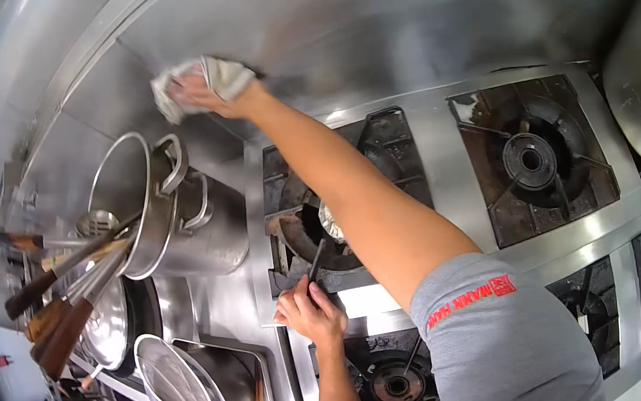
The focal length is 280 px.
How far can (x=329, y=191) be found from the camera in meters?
0.296

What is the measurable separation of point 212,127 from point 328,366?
57.7 centimetres

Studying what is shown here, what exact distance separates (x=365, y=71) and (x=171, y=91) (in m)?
0.382

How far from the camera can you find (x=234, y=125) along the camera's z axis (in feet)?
1.992

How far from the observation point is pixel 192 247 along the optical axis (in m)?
0.461

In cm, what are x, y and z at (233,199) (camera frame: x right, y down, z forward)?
(-19.3, 0.0, 59.3)

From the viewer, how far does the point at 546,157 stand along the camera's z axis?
0.420 metres

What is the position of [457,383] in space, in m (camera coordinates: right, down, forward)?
(0.084, 0.122, 0.134)

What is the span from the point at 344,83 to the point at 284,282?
403 mm

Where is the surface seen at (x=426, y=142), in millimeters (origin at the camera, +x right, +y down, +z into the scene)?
(191, -105, 463)

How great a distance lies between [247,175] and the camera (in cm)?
59.2

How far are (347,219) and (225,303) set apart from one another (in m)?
0.484

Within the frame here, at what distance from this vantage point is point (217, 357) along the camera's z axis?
1.825 ft

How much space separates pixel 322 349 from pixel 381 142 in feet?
1.253

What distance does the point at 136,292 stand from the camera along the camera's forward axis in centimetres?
59.2

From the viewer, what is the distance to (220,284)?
0.632 m

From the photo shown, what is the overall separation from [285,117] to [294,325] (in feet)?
1.058

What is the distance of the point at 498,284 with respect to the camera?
5.93 inches
